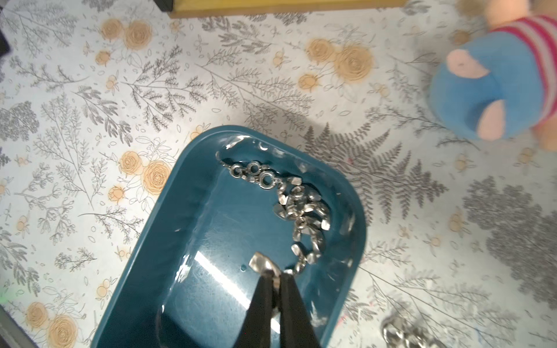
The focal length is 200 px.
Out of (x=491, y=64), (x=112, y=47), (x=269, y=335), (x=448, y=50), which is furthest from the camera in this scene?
(x=112, y=47)

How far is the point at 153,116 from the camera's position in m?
0.246

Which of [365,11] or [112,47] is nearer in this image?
[365,11]

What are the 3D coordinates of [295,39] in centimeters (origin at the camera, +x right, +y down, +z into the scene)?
(2.4, -15.2, 23.6)

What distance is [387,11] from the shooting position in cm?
22.8

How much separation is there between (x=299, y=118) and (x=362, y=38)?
115mm

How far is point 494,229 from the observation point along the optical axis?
195mm

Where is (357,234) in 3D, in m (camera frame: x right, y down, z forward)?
(0.063, 0.043, 0.149)

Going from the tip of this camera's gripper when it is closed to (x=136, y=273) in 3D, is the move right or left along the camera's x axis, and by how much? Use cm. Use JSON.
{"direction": "left", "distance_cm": 11.9}

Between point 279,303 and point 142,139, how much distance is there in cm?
24.7

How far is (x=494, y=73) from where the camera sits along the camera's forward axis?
148mm

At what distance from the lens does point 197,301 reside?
0.213 m

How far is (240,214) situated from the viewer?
0.217 meters

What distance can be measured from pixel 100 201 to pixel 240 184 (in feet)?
0.585

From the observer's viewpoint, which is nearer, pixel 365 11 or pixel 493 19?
pixel 493 19

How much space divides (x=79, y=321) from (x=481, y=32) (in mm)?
552

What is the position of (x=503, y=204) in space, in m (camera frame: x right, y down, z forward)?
(0.230, 0.029, 0.197)

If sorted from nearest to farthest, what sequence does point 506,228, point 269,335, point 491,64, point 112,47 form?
point 269,335 → point 491,64 → point 506,228 → point 112,47

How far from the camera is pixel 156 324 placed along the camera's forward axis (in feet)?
0.688

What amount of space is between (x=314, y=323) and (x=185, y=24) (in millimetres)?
349

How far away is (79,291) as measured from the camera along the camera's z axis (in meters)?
0.231

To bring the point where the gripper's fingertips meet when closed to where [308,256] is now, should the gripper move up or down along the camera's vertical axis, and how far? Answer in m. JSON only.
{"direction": "down", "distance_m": 0.028}

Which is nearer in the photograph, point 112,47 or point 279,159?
point 279,159

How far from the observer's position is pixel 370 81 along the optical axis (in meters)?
0.222

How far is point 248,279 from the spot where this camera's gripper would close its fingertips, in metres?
0.131

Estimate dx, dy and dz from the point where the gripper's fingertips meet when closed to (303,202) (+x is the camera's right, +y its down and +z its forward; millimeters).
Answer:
(28, -23, 109)

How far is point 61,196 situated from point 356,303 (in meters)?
0.368
